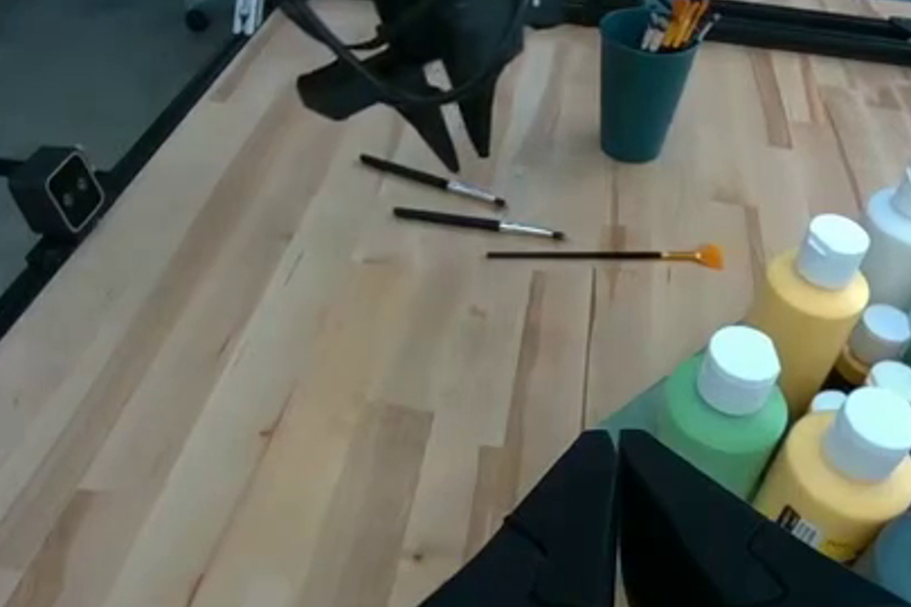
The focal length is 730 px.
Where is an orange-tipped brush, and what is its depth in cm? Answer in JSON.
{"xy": [707, 255], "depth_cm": 55.8}
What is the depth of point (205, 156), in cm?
58.6
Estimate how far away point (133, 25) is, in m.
2.374
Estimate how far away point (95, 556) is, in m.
0.361
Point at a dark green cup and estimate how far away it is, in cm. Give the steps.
Pixel: (642, 77)
Endpoints: (647, 9), (650, 158)
Apparent size = √((650 - 647)² + (158 - 9)²) = 149 px
Actual size ≈ 11.8 cm
Depth = focal length × actual size / apparent size = 730 × 11.8 / 149 = 57.8 cm
